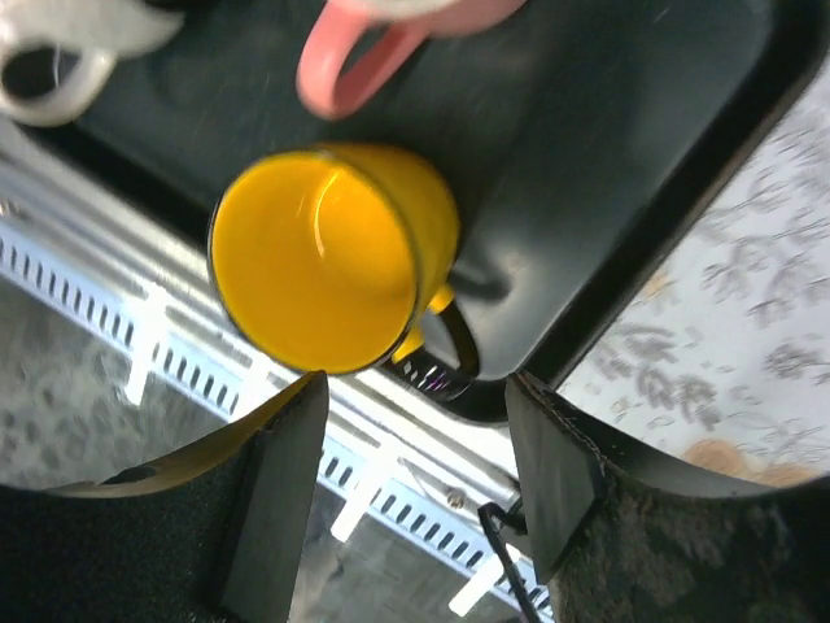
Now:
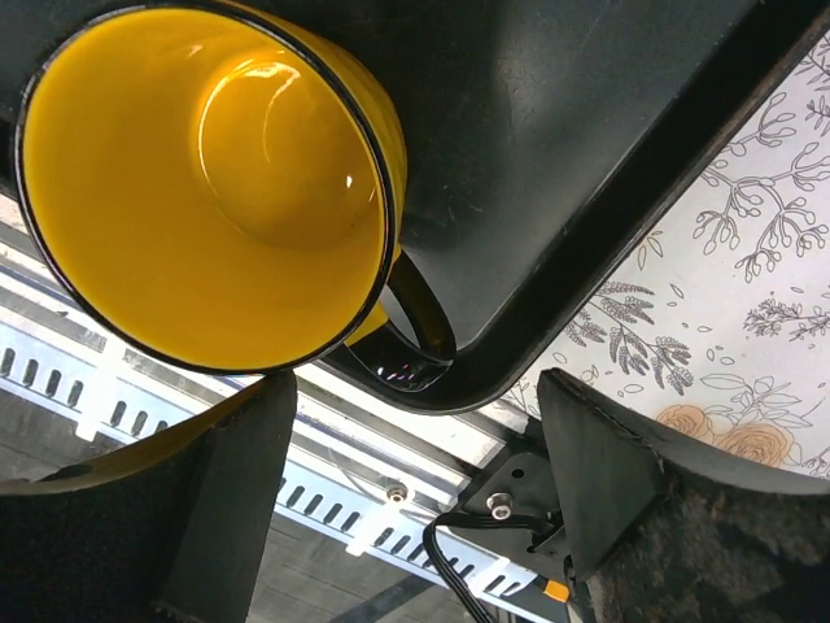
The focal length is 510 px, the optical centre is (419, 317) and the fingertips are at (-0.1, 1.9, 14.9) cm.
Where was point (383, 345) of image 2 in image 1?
[423, 361]
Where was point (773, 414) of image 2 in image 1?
[810, 457]
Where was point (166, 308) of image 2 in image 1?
[287, 331]
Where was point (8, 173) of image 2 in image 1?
[204, 243]
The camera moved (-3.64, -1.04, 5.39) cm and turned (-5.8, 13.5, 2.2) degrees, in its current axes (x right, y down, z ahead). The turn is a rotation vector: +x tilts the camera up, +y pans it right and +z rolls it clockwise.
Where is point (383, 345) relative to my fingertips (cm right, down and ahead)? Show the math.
In image 1: (423, 361)
Lens distortion: small
With the camera's turn undone = (423, 361) rotated by (5.8, -13.5, -2.2) degrees = (302, 312)
Parallax in x = 302 − 383 = -81 px
Pixels from centre = 302 − 419 = -117 px
Depth = (focal length × move right − pixels from centre × move ahead) ÷ parallax = (510 × (-3.64) − (-117) × 5.39) ÷ (-81) = (-1856.4 − (-630.63)) ÷ (-81) = -1225.77 ÷ (-81) = 15.1 cm
Right of the camera = (x − centre x) × depth ÷ focal length = (383 − 419) × 15.1 ÷ 510 = -1.1 cm
Down from the camera = (y − centre y) × depth ÷ focal length = (345 − 317) × 15.1 ÷ 510 = 0.8 cm
From the fingertips = (right, down, depth) − fingertips = (-1.1, 0.8, 15.1) − (-0.1, 1.9, 14.9) = (-1.0, -1.1, 0.2) cm
Between the fingers? maybe
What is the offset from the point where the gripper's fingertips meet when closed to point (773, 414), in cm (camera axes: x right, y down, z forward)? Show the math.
In image 1: (810, 457)
Lens distortion: small
With the camera's turn undone = (810, 457) rotated by (5.8, -13.5, -2.2) degrees = (644, 377)
Parallax in x = 644 − 773 = -129 px
Pixels from centre = 644 − 419 = 225 px
Depth = (focal length × move right − pixels from centre × move ahead) ÷ parallax = (510 × (-3.64) − 225 × 5.39) ÷ (-129) = (-1856.4 − 1212.75) ÷ (-129) = -3069.15 ÷ (-129) = 23.8 cm
Right of the camera ≈ 16.8 cm
Down from the camera ≈ 4.6 cm
From the fingertips = (right, down, depth) − fingertips = (16.8, 4.6, 23.8) − (-0.1, 1.9, 14.9) = (16.9, 2.7, 8.9) cm
Between the fingers? no
